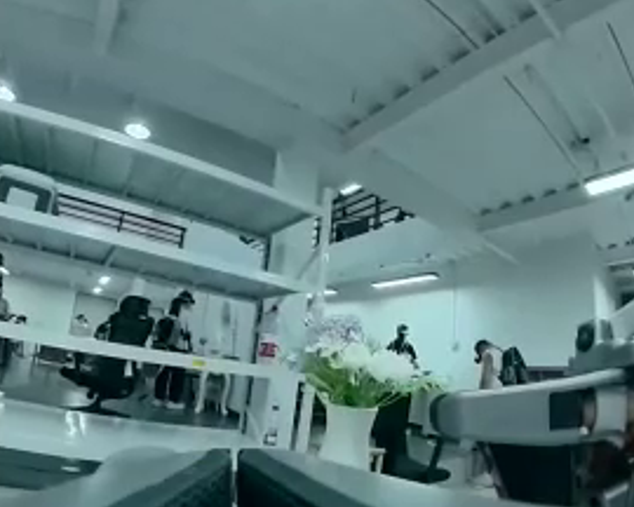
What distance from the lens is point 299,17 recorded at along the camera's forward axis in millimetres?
1906

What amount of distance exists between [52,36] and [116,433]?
2383mm

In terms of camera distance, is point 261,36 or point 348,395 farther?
point 261,36

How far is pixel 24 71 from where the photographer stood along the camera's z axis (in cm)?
395.4

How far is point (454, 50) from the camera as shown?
6.750ft

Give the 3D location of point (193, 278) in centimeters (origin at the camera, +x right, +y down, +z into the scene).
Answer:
(-66.5, 13.1, 183.6)

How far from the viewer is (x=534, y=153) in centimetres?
289.2

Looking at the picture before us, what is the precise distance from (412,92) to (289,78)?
0.84 metres

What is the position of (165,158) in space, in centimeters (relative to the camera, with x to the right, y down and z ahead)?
(-63.4, -42.2, 140.3)

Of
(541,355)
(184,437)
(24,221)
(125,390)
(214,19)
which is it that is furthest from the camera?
(541,355)

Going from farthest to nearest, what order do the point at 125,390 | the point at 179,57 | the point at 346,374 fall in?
the point at 125,390 > the point at 179,57 > the point at 346,374

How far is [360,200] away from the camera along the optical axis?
6.14 meters

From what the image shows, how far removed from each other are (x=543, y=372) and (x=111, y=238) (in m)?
4.88

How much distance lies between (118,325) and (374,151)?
2566 millimetres

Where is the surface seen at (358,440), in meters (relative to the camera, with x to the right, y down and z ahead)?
(0.069, 0.270, 0.485)

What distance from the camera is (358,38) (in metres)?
2.05

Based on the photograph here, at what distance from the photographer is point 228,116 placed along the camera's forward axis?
2375 millimetres

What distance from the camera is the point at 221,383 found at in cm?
448.8

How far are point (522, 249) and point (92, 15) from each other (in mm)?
5317

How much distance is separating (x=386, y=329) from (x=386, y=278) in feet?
2.92

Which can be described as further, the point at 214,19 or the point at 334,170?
the point at 334,170

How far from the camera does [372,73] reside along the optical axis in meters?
2.31

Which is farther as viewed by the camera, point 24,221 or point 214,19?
point 214,19
